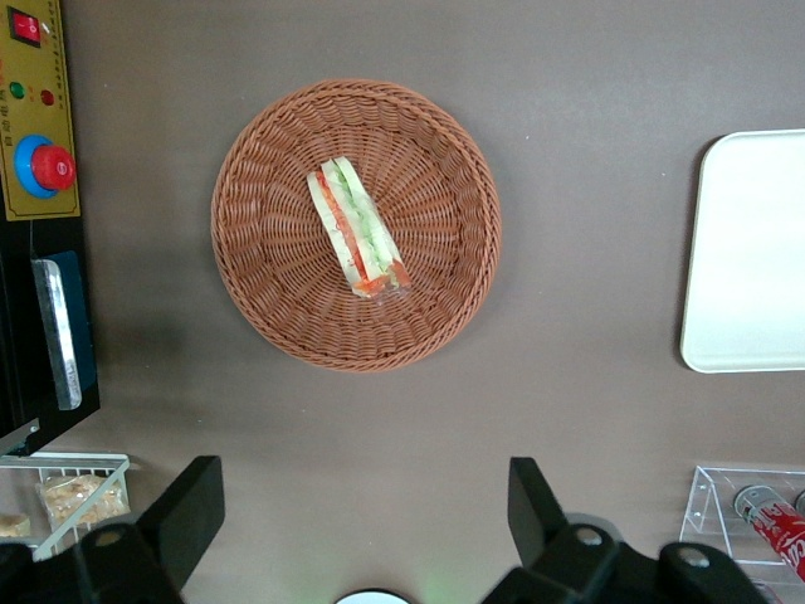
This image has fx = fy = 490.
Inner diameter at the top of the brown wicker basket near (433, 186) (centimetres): 27.5
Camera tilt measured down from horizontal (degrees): 74
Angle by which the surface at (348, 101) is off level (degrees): 56
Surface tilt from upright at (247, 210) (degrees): 35
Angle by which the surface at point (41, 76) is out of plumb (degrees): 3
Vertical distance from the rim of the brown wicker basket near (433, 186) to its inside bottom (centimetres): 4.2
